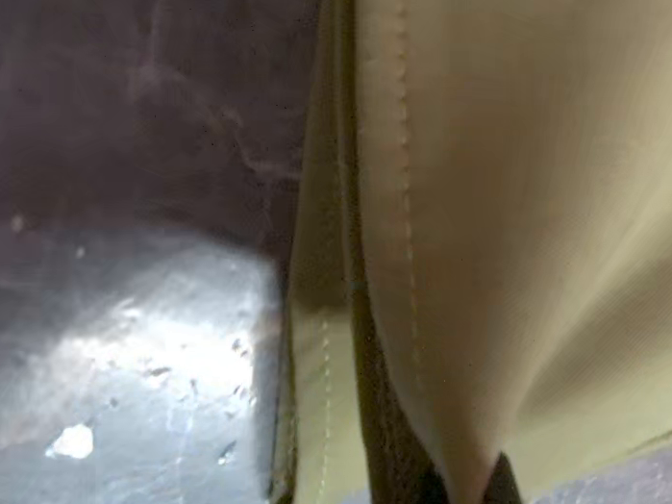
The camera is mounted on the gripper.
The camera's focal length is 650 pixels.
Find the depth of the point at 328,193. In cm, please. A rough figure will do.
13 centimetres

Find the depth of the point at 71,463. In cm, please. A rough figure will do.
13 centimetres

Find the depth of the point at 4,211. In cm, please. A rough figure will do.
11 centimetres

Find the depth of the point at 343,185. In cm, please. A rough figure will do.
12 centimetres

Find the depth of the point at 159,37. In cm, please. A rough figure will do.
10 centimetres

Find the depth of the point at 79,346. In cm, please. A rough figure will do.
12 centimetres

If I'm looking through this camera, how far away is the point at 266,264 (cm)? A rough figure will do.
13 centimetres

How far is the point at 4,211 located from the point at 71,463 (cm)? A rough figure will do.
4 centimetres

